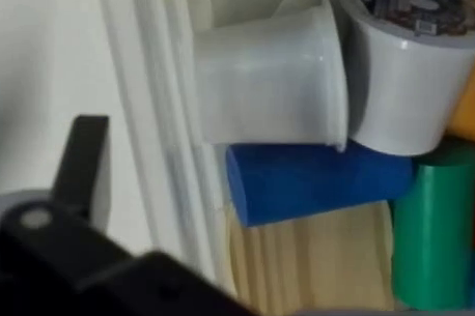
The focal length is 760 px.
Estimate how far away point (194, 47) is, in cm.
25.4
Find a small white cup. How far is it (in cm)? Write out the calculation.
Location: (271, 78)
Edge pixels: (196, 82), (344, 73)
Apparent span = √((344 − 196)² + (82 − 73)²) = 148 px
True span ≈ 4.7 cm
Depth = focal length × true span / apparent span = 760 × 4.7 / 148 = 24.1 cm
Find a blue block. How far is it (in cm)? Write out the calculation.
Location: (294, 181)
Edge pixels: (318, 145), (321, 211)
Apparent span = √((321 − 318)² + (211 − 145)²) = 66 px
True span ≈ 2.3 cm
Depth = focal length × true span / apparent span = 760 × 2.3 / 66 = 26.5 cm
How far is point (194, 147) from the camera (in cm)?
28.1
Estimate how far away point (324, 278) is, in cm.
30.2
